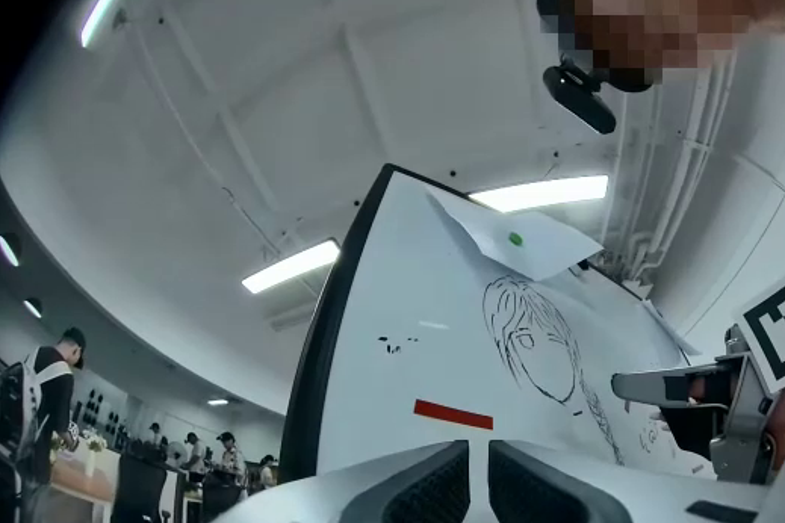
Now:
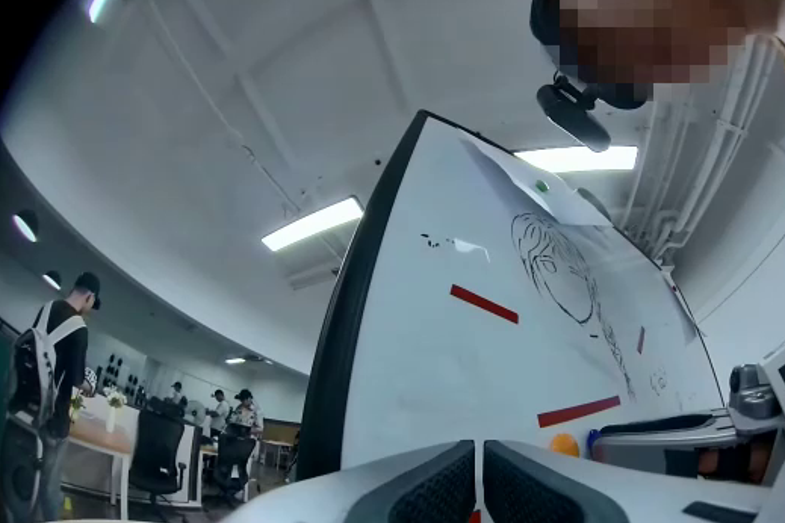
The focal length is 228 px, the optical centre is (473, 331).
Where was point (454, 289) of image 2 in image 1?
[418, 405]
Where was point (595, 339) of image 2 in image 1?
[579, 416]
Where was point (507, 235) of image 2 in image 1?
[478, 313]
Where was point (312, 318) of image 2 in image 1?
[294, 359]
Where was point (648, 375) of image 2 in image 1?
[637, 434]
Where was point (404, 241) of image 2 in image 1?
[359, 351]
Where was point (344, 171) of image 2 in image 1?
[323, 213]
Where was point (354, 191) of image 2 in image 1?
[333, 233]
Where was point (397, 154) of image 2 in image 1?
[353, 229]
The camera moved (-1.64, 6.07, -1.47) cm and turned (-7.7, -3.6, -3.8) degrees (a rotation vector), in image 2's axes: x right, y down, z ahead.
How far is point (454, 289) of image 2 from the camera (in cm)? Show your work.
In image 1: (418, 405)
Lens distortion: small
Corrected for the turn = (418, 405) rotated by (7.7, 3.6, 3.8) degrees = (431, 369)
Parallax in y = 369 − 289 = 80 px
Pixels from centre = 369 − 331 = 38 px
Depth = (focal length × move down − pixels from centre × move ahead) ÷ parallax = (228 × 6.07 − 38 × (-1.47)) ÷ 80 = (1383.96 − (-55.86)) ÷ 80 = 1439.82 ÷ 80 = 18.0 cm
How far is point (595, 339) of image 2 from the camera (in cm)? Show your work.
In image 1: (579, 416)
Lens distortion: too large to triangulate
Estimated depth ≈ 24.4 cm
